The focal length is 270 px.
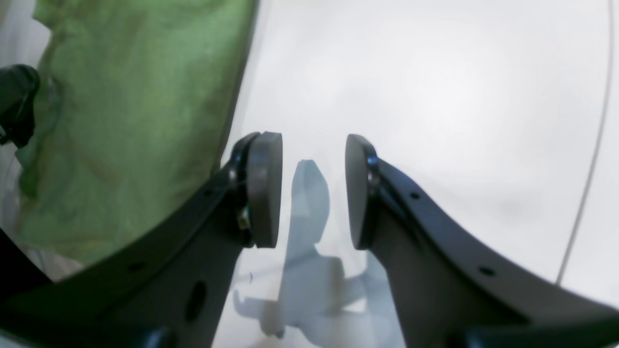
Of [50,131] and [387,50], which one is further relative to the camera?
[50,131]

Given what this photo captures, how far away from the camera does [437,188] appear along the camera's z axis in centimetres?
11.7

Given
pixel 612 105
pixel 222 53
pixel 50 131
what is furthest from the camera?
pixel 50 131

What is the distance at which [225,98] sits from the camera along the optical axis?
16.4 centimetres

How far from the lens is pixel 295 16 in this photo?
0.139m

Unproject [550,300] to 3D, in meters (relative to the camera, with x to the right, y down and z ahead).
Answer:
(0.042, 0.022, 0.046)

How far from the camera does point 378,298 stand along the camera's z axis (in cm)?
12.9

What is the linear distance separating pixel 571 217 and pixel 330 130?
0.103 metres

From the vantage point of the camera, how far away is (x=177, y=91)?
175 millimetres

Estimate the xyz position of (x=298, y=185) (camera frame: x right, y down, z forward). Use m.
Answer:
(-0.007, 0.006, 0.143)

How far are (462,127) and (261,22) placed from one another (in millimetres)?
119

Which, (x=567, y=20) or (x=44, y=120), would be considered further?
(x=44, y=120)

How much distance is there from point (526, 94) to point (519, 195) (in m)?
0.040

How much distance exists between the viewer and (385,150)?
124mm

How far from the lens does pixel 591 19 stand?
9.3cm

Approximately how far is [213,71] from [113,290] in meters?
0.146

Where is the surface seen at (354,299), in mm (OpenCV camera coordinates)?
(23, 64, 134)

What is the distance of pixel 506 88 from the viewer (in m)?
0.104

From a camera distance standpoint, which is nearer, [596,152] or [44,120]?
[596,152]

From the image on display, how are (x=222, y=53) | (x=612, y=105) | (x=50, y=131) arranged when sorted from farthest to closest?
(x=50, y=131), (x=222, y=53), (x=612, y=105)

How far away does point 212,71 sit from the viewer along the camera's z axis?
0.164 m

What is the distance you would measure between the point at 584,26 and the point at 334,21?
98 millimetres
